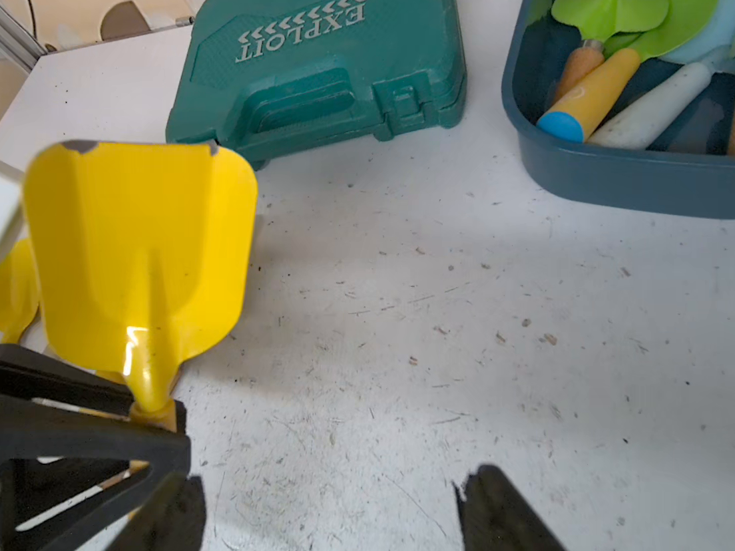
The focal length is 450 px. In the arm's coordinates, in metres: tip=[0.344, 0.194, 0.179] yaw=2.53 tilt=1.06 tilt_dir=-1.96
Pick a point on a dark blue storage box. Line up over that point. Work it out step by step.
Dark blue storage box: at (641, 185)
Where the gripper would land: (442, 525)
Gap right in the image ≈ 0.125 m
Gap up in the image ≈ 0.140 m
Image right, in the arm's axes = (cos(yaw), sin(yaw)) = (cos(2.53), sin(2.53)) = (-0.819, 0.574)
Image up, in the arm's axes = (-sin(yaw), cos(yaw)) = (-0.574, -0.819)
Move = gap right × image right + gap up × image up = 0.125 × (-0.819, 0.574) + 0.140 × (-0.574, -0.819) = (-0.183, -0.043) m
Target = tip + move = (0.344, 0.194) + (-0.183, -0.043) = (0.161, 0.151) m
Distance to move = √((-0.183)² + (-0.043)²) = 0.188 m
Lined up already (within 0.02 m)? 0.188 ≥ 0.02, so no
